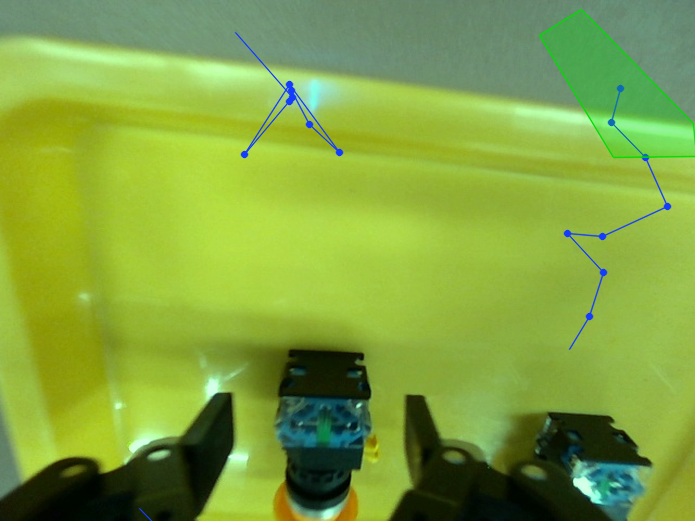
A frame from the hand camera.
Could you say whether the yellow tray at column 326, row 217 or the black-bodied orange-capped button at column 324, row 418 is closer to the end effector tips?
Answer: black-bodied orange-capped button
